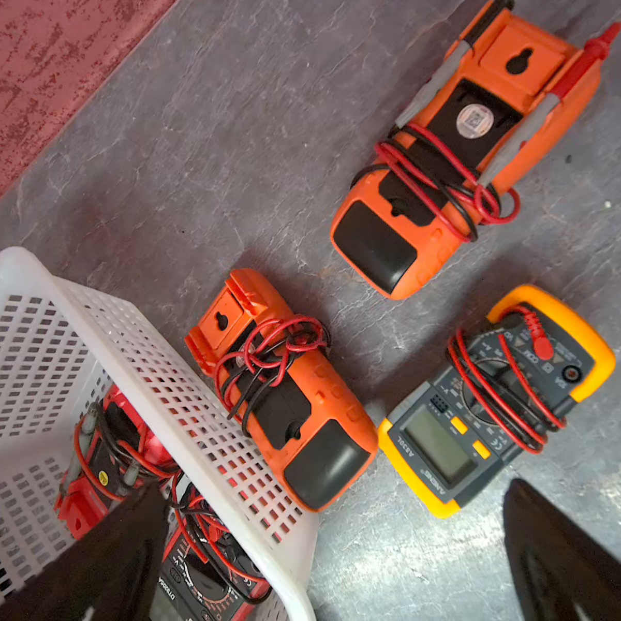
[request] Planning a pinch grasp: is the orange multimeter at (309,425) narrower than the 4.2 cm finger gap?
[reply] No
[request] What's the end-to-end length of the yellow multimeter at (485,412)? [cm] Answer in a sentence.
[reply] The longest visible dimension of the yellow multimeter at (485,412) is 14.1 cm.
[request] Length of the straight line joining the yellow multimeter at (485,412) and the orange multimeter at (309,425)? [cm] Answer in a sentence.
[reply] The yellow multimeter at (485,412) and the orange multimeter at (309,425) are 10.9 cm apart.
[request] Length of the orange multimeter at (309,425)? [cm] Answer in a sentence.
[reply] The object referred to as the orange multimeter at (309,425) is roughly 16.4 cm long.
